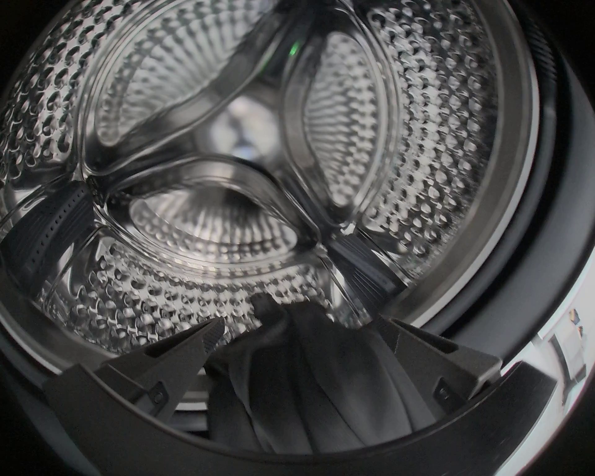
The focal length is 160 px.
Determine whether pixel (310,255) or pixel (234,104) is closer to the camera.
Pixel (234,104).

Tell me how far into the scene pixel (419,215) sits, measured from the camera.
Roughly 198mm.

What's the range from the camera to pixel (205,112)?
Roughly 129mm.

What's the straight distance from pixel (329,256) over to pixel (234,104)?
Roughly 275mm.

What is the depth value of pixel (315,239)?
Roughly 312mm.

